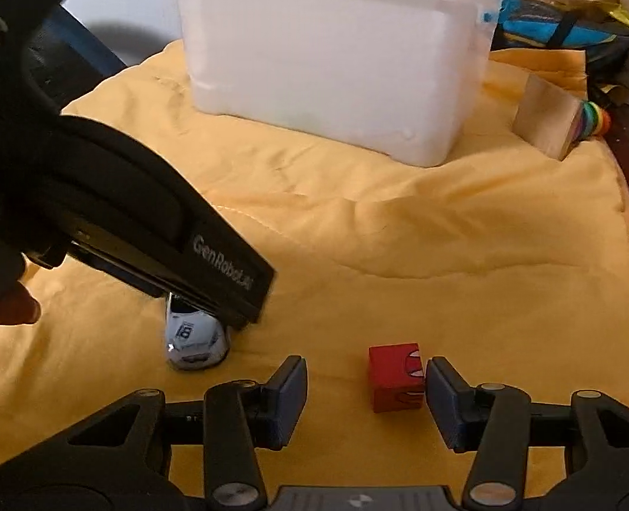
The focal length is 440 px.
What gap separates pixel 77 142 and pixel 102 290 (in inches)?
6.20

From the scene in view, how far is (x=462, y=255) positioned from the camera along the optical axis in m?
0.224

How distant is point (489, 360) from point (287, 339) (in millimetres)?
90

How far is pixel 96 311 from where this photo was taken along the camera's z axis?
20.5 cm

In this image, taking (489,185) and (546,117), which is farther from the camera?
(546,117)

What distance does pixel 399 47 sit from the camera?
0.252 meters

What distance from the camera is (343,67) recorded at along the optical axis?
0.929 ft

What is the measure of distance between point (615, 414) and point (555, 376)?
0.107 meters

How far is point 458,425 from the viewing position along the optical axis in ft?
0.289

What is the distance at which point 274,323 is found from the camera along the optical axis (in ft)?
0.657

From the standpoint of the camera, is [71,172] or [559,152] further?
[559,152]

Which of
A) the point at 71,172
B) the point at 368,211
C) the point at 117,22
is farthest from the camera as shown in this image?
the point at 117,22

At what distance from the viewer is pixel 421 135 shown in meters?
0.290

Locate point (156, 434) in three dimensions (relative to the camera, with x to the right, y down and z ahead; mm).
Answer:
(-31, 33, 75)

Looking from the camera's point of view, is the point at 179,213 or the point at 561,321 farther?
the point at 561,321

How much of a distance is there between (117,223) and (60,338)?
0.145m

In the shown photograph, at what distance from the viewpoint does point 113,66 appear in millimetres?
717

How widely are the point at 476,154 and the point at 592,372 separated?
20.1 cm

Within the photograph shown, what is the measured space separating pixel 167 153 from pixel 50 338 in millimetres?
180

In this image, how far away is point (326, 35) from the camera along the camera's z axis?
0.271 m

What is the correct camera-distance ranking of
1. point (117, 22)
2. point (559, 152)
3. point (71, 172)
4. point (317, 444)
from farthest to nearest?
point (117, 22) → point (559, 152) → point (317, 444) → point (71, 172)

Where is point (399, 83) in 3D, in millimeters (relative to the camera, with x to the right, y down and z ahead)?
(54, -114, 270)

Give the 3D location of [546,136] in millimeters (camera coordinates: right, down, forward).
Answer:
(193, -102, 323)
